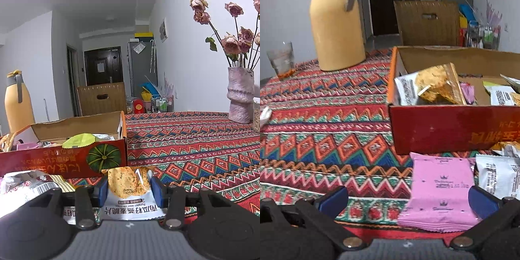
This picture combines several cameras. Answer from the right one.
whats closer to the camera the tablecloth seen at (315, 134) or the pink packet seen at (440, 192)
The pink packet.
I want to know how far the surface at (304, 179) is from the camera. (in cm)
21.1 cm.
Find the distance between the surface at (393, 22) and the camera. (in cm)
414.1 cm.
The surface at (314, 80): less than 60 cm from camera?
Yes.
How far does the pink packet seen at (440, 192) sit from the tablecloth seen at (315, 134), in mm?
207 mm.
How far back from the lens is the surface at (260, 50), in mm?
2470 mm.
